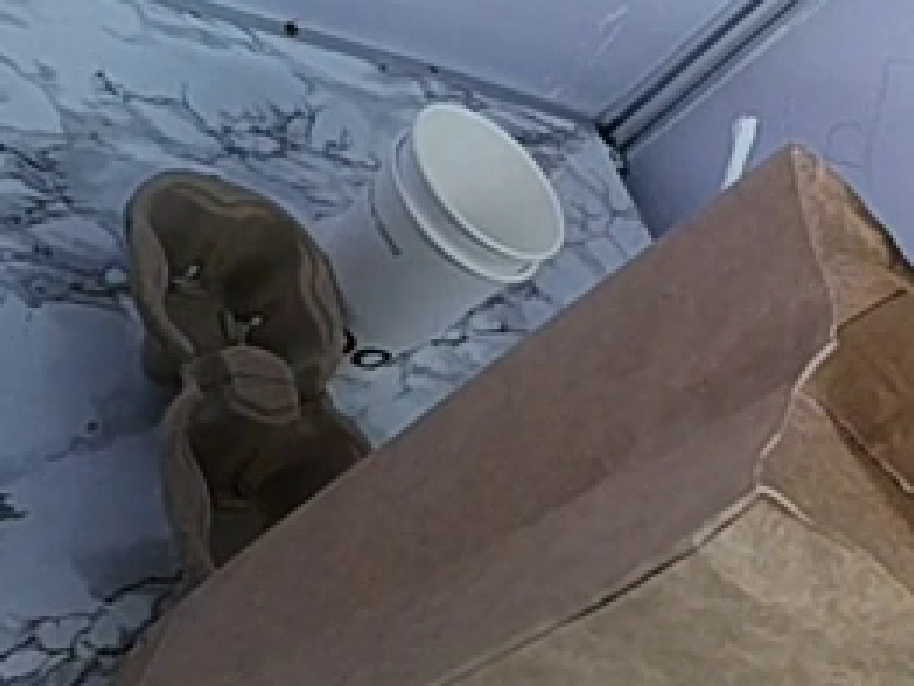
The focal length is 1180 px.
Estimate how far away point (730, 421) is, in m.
0.185
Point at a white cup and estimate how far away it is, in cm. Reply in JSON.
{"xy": [457, 222], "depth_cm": 49.5}
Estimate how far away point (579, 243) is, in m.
0.824
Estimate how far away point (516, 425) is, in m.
0.256
